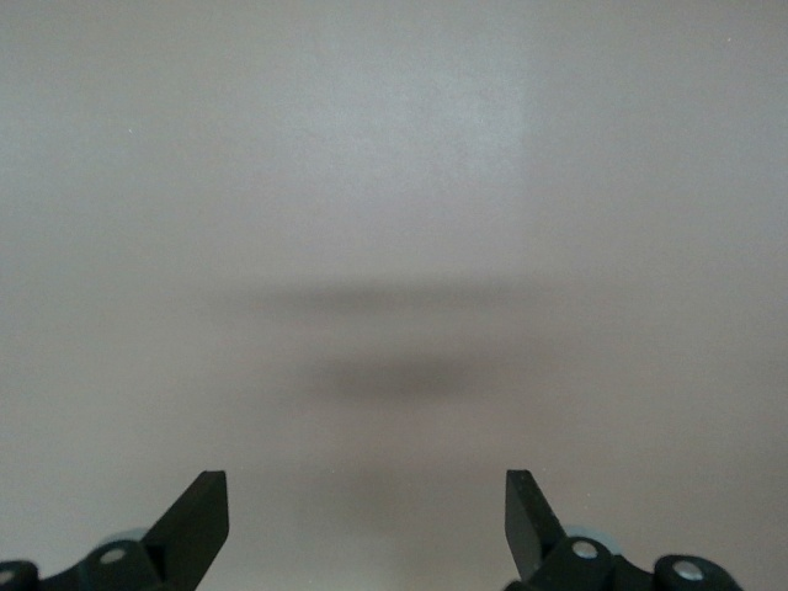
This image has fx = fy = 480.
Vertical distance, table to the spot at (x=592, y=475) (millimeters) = 0
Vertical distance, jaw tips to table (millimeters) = 333
